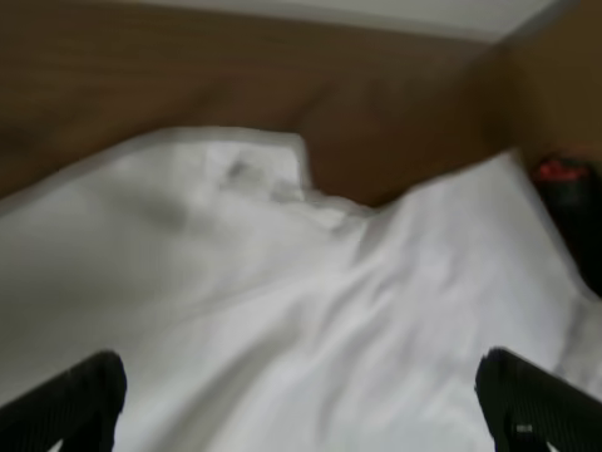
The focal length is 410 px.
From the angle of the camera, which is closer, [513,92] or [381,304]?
[381,304]

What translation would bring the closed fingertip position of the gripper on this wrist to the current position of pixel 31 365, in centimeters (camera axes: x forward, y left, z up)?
(4.6, 9.3, -1.5)

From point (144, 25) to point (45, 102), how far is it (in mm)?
86

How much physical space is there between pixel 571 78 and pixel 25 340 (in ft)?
2.662

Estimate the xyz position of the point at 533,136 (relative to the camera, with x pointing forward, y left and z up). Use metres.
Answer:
(0.682, -0.393, 0.152)

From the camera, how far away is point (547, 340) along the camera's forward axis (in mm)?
426

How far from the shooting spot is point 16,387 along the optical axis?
0.136 meters

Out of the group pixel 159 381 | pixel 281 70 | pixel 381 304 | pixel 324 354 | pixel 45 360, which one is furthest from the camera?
pixel 281 70

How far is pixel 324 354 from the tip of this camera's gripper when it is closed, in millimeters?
136

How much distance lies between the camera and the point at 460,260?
14.48 inches

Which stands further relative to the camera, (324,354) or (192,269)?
(324,354)

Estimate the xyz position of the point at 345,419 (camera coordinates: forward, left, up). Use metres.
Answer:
(0.218, -0.024, -0.104)

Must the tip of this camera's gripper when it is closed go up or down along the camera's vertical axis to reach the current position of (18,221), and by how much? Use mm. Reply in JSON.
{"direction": "up", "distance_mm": 35}

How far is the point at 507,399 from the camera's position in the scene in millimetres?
83

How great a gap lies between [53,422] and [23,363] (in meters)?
0.090

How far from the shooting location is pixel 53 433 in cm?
6.9

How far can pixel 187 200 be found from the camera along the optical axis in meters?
0.202

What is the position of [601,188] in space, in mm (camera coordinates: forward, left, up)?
(590, -441, 54)

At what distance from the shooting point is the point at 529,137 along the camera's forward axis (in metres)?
0.676

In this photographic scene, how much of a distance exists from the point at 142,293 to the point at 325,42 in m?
0.288

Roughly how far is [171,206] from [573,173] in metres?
0.600

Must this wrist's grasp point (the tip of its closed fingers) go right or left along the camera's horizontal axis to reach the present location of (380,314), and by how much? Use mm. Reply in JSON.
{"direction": "right", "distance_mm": 53}

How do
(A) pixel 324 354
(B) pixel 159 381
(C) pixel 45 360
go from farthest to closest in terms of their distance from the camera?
(A) pixel 324 354 → (B) pixel 159 381 → (C) pixel 45 360

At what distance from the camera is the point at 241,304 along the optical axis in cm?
19.4

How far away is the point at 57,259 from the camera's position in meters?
0.159

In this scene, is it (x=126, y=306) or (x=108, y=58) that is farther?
(x=108, y=58)

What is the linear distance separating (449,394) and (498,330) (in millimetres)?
113
